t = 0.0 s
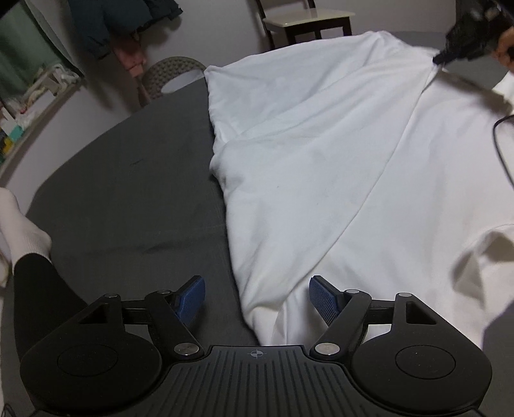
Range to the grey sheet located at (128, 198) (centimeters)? The camera is 33.2 cm from the grey sheet located at (128, 198).
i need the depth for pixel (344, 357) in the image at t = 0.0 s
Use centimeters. Close to 6.0 cm.
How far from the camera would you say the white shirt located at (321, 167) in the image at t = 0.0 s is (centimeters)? About 26.4 cm.
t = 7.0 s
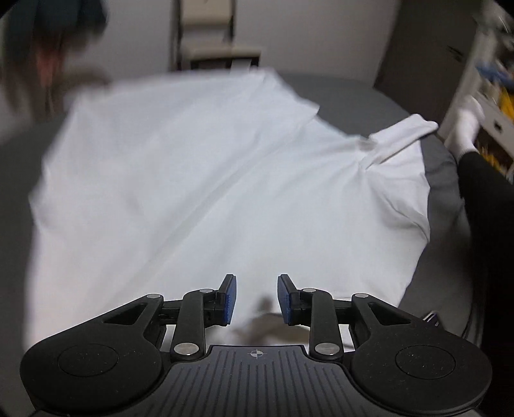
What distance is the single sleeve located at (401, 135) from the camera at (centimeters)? Maybe 42.3 cm.
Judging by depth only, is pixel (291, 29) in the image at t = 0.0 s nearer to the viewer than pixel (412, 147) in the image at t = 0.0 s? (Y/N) N
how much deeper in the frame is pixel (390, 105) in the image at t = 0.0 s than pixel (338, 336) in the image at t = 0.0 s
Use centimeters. About 22.2 cm.
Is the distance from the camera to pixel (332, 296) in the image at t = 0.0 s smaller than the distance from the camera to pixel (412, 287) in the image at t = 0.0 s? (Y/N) Y
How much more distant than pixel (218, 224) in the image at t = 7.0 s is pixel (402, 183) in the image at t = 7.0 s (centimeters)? About 8.4 cm.
